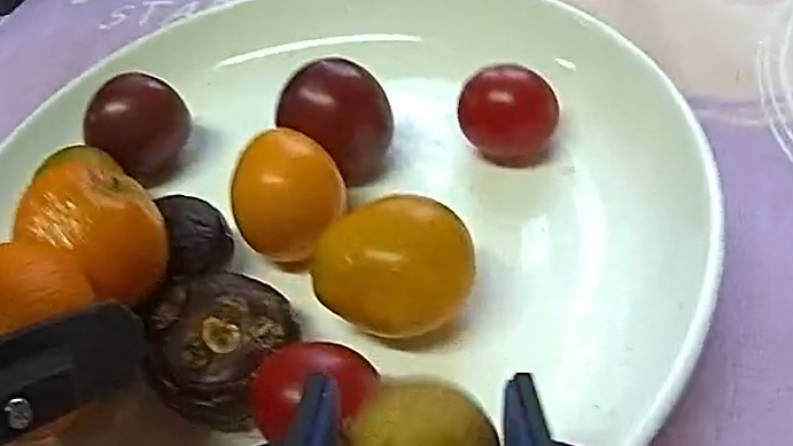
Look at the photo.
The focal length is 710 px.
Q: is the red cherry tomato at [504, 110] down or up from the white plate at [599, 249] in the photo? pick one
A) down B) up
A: B
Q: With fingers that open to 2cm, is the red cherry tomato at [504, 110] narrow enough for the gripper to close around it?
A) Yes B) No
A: B
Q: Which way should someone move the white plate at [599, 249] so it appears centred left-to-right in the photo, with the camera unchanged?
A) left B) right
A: A
